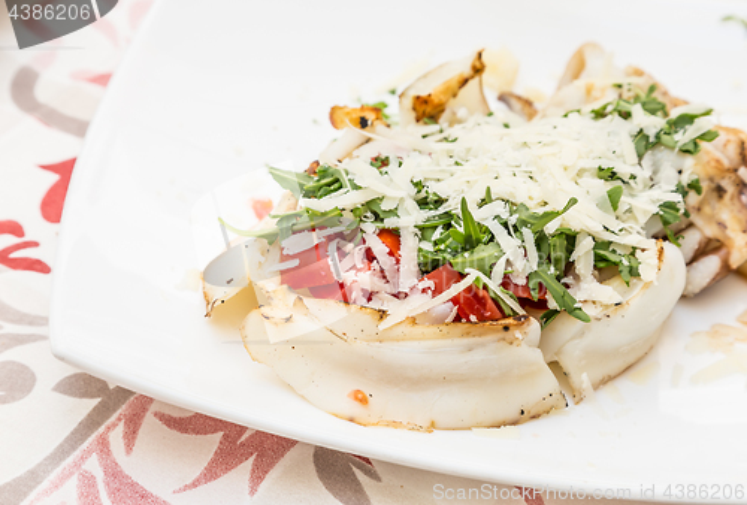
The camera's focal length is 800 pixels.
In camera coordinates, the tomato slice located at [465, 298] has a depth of 256 millimetres.
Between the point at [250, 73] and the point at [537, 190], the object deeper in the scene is the point at [250, 73].
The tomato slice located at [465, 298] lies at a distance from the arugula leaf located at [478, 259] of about 13 millimetres.
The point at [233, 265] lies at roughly 271 millimetres from the camera.
